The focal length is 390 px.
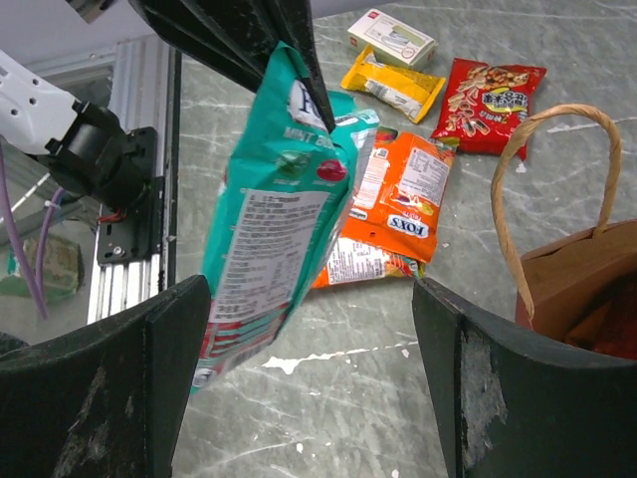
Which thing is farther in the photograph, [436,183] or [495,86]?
[495,86]

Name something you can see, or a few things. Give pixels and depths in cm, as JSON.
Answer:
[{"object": "red packet", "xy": [495, 95], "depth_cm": 47.5}, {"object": "small white box", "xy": [391, 38], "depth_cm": 52.2}, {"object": "yellow packet", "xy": [391, 85], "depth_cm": 50.6}]

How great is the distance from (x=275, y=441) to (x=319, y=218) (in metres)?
0.306

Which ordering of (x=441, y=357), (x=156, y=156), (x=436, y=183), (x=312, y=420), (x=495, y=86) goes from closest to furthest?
(x=441, y=357)
(x=312, y=420)
(x=436, y=183)
(x=495, y=86)
(x=156, y=156)

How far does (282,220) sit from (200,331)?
53mm

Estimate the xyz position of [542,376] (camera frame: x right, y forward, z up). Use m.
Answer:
(0.034, 0.061, -0.022)

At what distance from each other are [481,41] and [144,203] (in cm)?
51.3

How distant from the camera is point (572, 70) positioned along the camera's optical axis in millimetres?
509

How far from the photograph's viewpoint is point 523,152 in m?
0.455

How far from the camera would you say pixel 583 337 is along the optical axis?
33.9 centimetres

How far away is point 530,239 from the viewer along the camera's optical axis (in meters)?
0.434

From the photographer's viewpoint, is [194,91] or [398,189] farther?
[194,91]

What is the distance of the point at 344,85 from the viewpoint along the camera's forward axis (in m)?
0.544

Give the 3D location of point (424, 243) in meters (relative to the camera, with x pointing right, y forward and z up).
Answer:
(0.102, 0.405, -0.008)

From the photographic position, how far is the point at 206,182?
52.1cm

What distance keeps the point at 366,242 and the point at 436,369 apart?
0.303m

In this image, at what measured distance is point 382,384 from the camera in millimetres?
399

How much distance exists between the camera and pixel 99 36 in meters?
0.630
